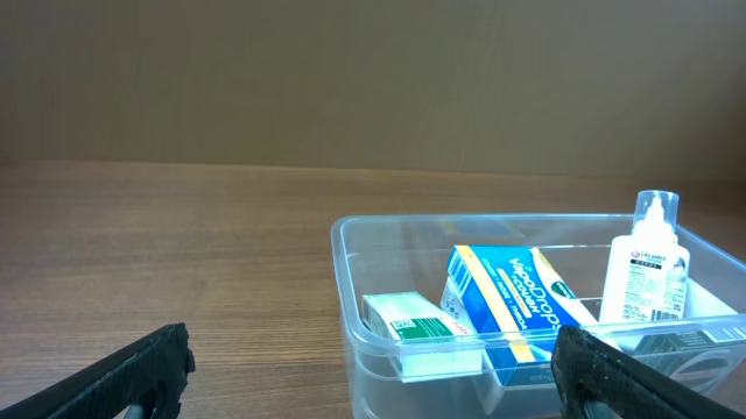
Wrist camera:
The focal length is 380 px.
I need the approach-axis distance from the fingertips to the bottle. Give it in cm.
18.8 centimeters
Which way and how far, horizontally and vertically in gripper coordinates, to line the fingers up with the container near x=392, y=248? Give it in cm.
right 1.5 centimeters; down 9.4 centimeters
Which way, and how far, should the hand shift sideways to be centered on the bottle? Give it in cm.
right 22.5 centimeters
